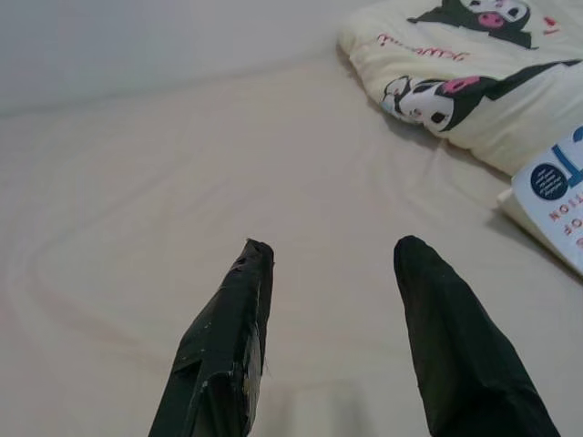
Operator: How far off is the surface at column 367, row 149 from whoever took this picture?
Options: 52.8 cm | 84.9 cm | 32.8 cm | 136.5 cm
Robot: 52.8 cm
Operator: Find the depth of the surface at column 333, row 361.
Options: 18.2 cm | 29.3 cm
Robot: 29.3 cm
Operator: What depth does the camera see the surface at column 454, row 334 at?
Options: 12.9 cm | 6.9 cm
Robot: 6.9 cm
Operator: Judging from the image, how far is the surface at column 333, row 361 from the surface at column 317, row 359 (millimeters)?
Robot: 13 mm
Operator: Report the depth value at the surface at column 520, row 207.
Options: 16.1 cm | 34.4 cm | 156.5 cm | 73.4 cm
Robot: 34.4 cm
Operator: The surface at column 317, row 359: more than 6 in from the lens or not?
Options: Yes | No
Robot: Yes
